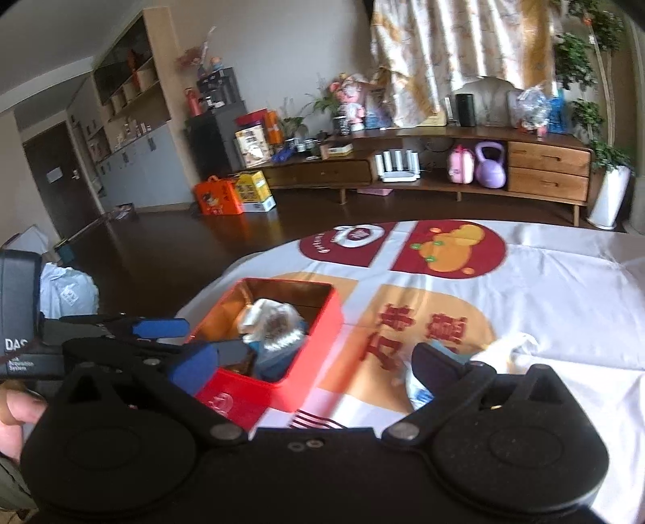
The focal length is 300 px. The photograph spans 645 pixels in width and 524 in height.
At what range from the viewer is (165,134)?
8.193ft

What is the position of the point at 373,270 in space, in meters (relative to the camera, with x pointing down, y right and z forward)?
(-0.009, 0.105, 0.553)

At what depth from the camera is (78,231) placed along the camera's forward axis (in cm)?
396.8

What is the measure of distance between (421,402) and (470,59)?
5.960 ft

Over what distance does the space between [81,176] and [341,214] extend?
4.842 m

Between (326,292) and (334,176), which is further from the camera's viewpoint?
(334,176)

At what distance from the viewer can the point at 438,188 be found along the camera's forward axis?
5.372ft

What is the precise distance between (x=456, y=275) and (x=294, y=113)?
2.131 meters

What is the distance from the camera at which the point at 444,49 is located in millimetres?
1250

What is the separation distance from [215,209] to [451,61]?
7.189ft

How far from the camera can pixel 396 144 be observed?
5.769 feet

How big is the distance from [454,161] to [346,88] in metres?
0.875

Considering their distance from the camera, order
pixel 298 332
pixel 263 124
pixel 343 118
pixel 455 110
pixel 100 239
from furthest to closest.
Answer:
1. pixel 100 239
2. pixel 263 124
3. pixel 343 118
4. pixel 455 110
5. pixel 298 332

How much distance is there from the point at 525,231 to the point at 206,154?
252.9cm

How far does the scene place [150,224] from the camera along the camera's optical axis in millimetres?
3040

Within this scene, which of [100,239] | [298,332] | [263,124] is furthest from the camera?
[100,239]

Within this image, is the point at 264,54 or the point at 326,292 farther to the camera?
the point at 264,54

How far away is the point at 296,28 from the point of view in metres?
1.649

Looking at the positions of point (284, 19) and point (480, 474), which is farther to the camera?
point (284, 19)

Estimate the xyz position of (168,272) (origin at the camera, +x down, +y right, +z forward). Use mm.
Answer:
(-16, -1036, 1929)

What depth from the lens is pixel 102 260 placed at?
8.547 ft

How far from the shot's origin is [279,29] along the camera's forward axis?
1.693 metres

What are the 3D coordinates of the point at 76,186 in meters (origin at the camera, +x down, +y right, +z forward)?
(-1.535, -4.161, 3.806)
